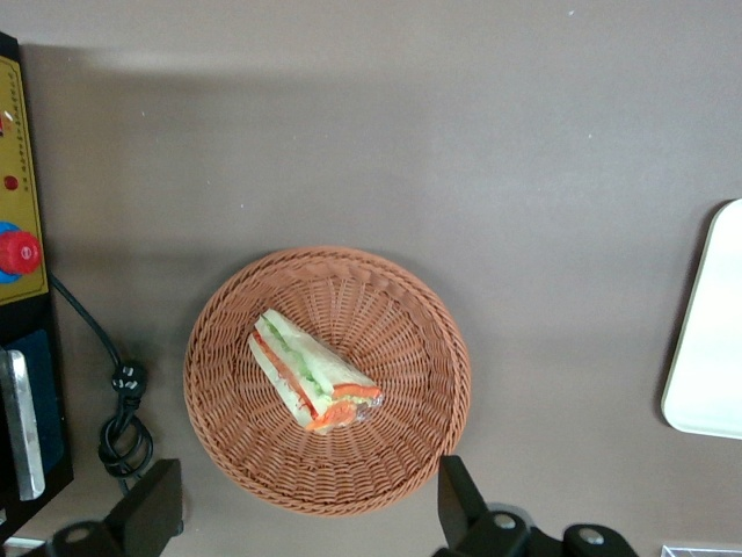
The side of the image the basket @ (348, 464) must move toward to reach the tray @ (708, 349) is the right.
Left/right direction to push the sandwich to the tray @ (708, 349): right.
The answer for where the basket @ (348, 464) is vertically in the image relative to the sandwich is down.
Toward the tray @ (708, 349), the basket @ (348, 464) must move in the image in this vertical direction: up.
